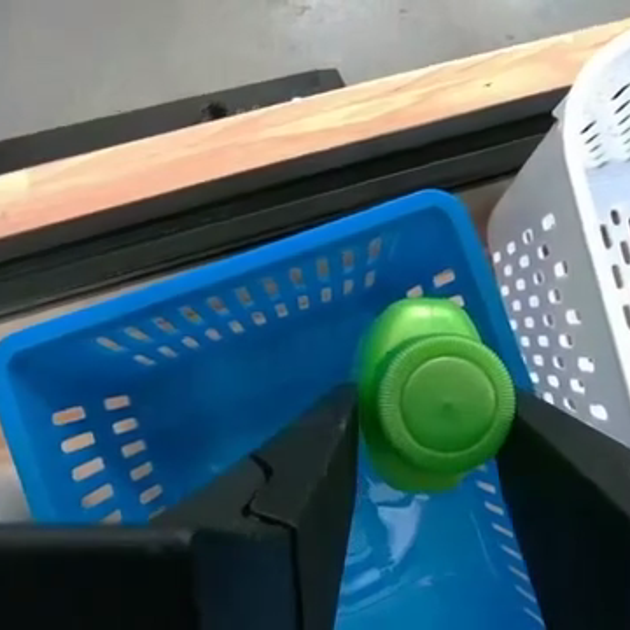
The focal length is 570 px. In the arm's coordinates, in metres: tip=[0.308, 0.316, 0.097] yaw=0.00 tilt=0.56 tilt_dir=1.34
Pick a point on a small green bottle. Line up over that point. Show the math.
Small green bottle: pixel (434, 394)
Where the gripper would land: (429, 418)
Error right in the picture ≈ -0.004 m
Error up in the picture ≈ 0.003 m
Picture right, in the arm's axes = (cos(yaw), sin(yaw)) = (cos(0.00), sin(0.00)) = (1.000, 0.000)
Picture up, in the arm's axes = (-sin(yaw), cos(yaw)) = (0.000, 1.000)
Move = error right × picture right + error up × picture up = -0.004 × (1.000, 0.000) + 0.003 × (0.000, 1.000) = (-0.004, 0.003) m
New position = tip + move = (0.308, 0.316) + (-0.004, 0.003) = (0.304, 0.319) m
Distance to move = √((-0.004)² + 0.003²) = 0.005 m
Lined up before the move (within 0.02 m)? 0.005 < 0.02, so yes
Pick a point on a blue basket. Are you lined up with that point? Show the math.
Blue basket: pixel (189, 378)
Where the gripper would land: (429, 418)
Error right in the picture ≈ -0.059 m
Error up in the picture ≈ 0.014 m
Picture right, in the arm's axes = (cos(yaw), sin(yaw)) = (cos(0.00), sin(0.00)) = (1.000, 0.000)
Picture up, in the arm's axes = (-sin(yaw), cos(yaw)) = (0.000, 1.000)
Move = error right × picture right + error up × picture up = -0.059 × (1.000, 0.000) + 0.014 × (0.000, 1.000) = (-0.059, 0.014) m
New position = tip + move = (0.308, 0.316) + (-0.059, 0.014) = (0.249, 0.330) m
Distance to move = √((-0.059)² + 0.014²) = 0.061 m
Lined up (within 0.02 m)? 0.061 ≥ 0.02, so no
